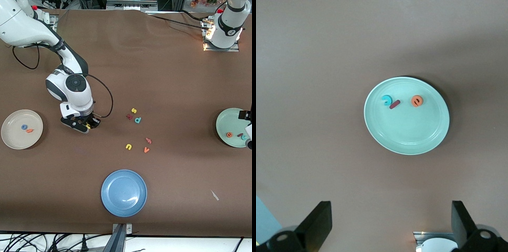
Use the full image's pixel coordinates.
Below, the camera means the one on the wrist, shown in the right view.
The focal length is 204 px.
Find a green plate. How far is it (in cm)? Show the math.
Position in the image: (409, 134)
Opposite edges: (363, 116), (449, 116)
Size in the image = 449 - 363 = 86 px
Real size ≈ 19.7 cm
Depth = focal length * real size / size in the image = 204 * 19.7 / 86 = 46.7 cm
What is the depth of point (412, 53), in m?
0.416
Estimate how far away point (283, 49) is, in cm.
46.5
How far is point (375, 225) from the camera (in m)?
0.735
